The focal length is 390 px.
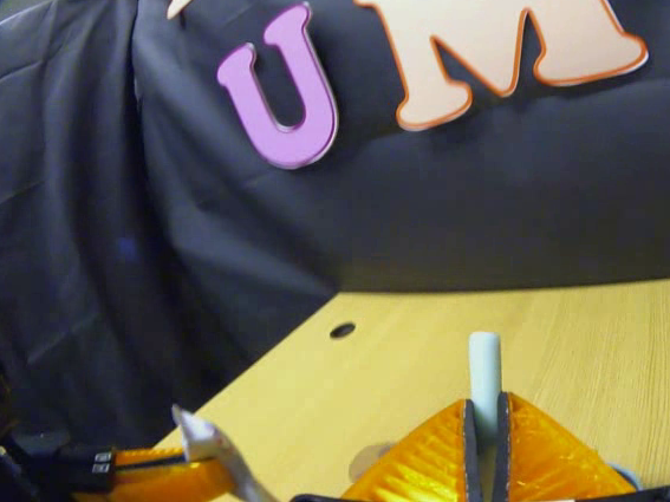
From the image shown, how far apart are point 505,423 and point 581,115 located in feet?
1.495

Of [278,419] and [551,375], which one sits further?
[278,419]

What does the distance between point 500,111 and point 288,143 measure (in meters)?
0.351

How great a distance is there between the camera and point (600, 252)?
1.468 feet

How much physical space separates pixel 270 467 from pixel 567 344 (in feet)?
1.438

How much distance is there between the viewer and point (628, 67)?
12.11 inches

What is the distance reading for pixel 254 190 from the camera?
2.429 ft

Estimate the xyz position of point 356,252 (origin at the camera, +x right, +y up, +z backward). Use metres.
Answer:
(0.039, -0.003, -0.707)

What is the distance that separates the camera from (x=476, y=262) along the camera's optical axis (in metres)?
0.591

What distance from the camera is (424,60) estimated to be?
46.6cm

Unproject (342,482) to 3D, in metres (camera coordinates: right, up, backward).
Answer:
(-0.023, -0.291, -0.359)

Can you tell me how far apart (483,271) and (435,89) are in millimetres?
340

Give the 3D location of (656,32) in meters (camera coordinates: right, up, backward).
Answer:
(0.350, 0.313, -0.259)

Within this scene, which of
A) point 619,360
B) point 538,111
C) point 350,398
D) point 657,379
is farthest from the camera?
point 350,398

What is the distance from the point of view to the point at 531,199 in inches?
18.94

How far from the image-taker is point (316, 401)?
21.43 inches

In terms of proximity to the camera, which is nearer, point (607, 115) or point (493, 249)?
point (607, 115)

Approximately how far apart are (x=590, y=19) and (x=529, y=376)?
20.39 inches

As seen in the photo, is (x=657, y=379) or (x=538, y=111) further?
(x=538, y=111)

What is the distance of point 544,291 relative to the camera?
1.764 ft

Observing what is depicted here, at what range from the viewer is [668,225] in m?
0.360

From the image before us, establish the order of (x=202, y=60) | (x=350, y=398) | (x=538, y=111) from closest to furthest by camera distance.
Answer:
(x=538, y=111) < (x=350, y=398) < (x=202, y=60)

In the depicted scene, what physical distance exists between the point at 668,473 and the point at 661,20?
22.38 inches
